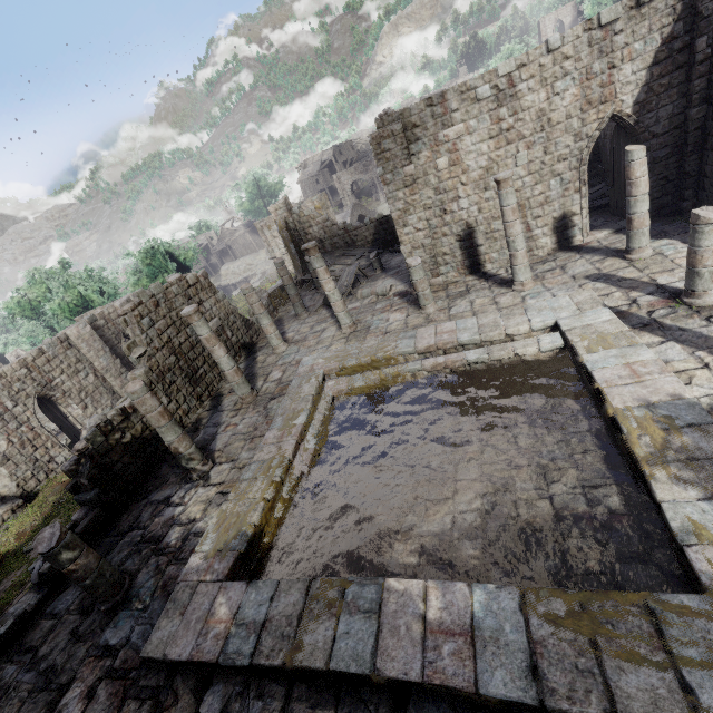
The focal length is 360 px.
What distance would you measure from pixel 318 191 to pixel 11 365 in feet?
204

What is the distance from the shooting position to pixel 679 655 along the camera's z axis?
3865 millimetres

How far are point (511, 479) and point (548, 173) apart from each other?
11.9 meters

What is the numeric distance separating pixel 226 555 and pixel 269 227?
3412 cm

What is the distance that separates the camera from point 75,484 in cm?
1029

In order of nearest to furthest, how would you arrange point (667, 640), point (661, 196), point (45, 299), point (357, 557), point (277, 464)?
point (667, 640) < point (357, 557) < point (277, 464) < point (661, 196) < point (45, 299)

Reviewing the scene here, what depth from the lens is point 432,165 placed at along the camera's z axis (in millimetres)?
13750

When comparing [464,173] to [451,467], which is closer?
[451,467]

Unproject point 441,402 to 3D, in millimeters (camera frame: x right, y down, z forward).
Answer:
(2320, 1258, 9703)

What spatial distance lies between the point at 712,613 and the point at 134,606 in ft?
32.4

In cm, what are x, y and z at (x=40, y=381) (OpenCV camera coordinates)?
(-1766, 140, 1994)

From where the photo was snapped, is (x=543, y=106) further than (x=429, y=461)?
Yes

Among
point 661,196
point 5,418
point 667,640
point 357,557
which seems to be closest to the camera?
point 667,640

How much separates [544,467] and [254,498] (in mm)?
6512

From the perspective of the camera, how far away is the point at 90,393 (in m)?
22.3

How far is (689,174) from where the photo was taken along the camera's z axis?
12.2 metres

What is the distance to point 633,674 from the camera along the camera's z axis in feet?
12.7

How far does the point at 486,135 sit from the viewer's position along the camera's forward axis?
12961mm

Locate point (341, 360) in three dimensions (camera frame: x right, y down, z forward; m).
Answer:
(-0.53, 0.14, 12.59)

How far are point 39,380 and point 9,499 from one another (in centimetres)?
620

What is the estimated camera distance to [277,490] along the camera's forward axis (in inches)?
348

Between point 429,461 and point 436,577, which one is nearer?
point 436,577

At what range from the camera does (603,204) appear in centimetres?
1566
